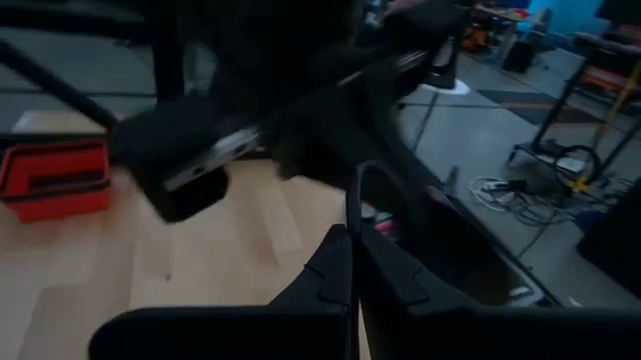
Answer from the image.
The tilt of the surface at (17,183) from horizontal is 72°.
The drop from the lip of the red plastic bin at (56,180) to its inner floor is 4 centimetres.
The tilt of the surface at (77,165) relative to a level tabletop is 42°.
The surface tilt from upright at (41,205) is 6°.
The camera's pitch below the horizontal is 36°.
